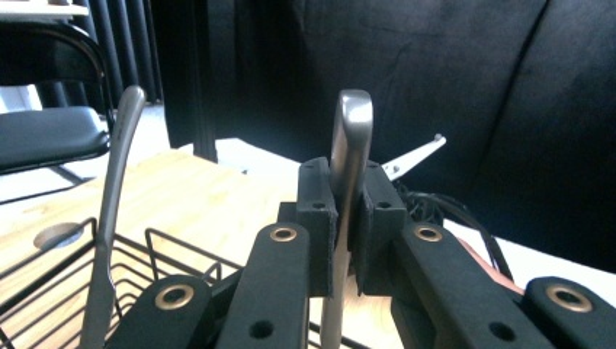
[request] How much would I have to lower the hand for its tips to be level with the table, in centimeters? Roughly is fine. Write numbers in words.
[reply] Twenty-two centimetres.
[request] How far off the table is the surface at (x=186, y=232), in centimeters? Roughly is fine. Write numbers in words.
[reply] Zero centimetres.
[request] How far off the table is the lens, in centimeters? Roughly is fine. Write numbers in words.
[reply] Twenty-nine centimetres.
